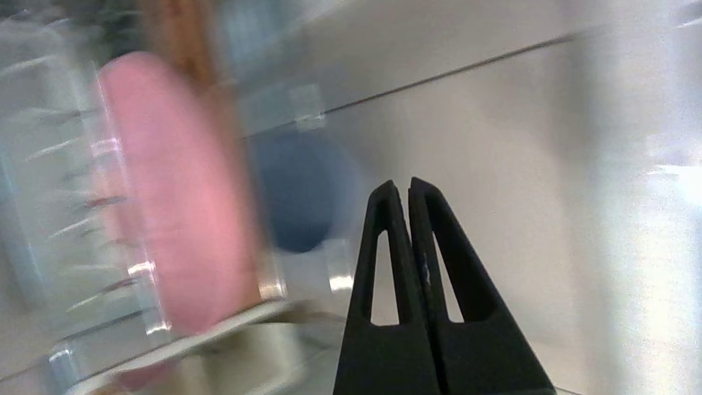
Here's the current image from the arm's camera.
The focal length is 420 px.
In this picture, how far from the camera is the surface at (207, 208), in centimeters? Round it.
Somewhere near 33 cm.
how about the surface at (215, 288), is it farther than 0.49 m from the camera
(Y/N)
N
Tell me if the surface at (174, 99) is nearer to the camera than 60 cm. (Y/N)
Y
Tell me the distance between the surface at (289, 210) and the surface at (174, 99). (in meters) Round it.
About 0.15 m apart.
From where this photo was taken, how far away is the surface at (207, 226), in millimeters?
It's 336 mm away.
